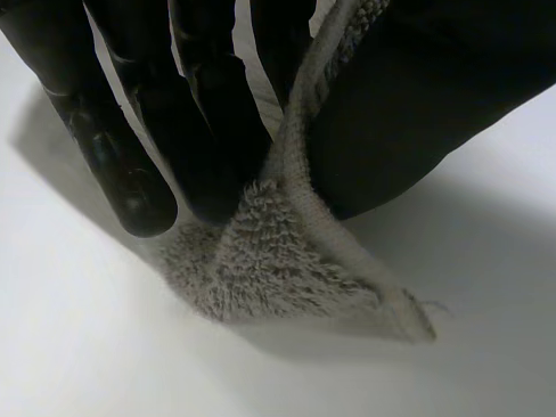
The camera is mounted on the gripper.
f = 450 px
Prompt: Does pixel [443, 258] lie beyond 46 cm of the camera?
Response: No.

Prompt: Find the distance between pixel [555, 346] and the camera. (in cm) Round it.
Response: 18 cm.

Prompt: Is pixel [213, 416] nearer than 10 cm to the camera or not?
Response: No.

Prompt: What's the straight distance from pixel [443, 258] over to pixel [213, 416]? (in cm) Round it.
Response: 14 cm.

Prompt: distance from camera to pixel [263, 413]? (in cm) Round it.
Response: 22 cm.

